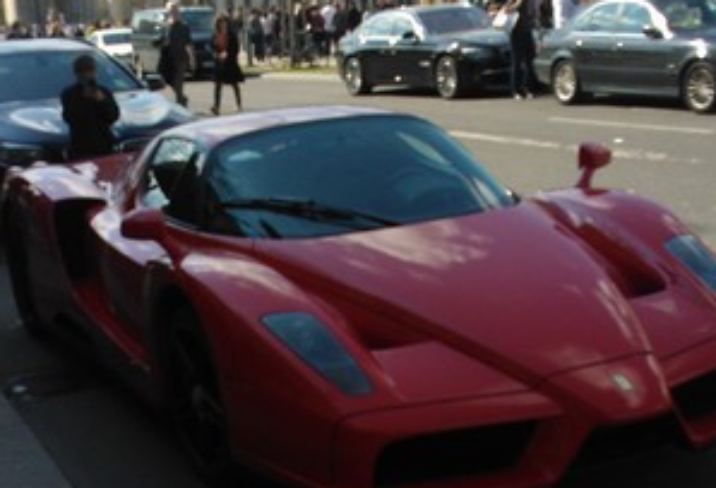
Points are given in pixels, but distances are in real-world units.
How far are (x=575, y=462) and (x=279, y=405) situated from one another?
0.93m

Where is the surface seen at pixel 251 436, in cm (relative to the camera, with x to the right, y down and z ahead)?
(-35, 63, 396)

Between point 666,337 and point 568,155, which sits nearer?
point 666,337

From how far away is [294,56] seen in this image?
1554 inches

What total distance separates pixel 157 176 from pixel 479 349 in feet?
7.43

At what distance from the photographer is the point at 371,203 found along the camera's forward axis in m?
4.71

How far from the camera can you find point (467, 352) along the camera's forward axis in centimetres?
372

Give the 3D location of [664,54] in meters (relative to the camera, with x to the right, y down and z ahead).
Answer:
(4.32, -2.67, 16.98)

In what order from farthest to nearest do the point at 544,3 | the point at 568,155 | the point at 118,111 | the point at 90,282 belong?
the point at 544,3 → the point at 568,155 → the point at 118,111 → the point at 90,282

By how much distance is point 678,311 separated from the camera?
4078mm

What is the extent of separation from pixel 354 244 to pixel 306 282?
315 millimetres

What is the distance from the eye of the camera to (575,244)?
4.39 m

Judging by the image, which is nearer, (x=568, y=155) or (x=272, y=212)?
(x=272, y=212)

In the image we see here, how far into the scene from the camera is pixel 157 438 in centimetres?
515

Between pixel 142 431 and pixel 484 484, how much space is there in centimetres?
215

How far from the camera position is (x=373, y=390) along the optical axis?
3.60 m

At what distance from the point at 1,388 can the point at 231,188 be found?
6.57 ft

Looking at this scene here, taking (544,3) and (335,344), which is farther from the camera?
(544,3)

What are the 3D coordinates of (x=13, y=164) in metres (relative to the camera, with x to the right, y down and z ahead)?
(-2.84, -0.65, 9.93)

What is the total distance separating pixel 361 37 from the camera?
2387 centimetres

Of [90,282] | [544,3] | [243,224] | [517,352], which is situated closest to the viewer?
[517,352]

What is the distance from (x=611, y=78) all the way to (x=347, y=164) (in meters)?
13.8

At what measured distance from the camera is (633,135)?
563 inches
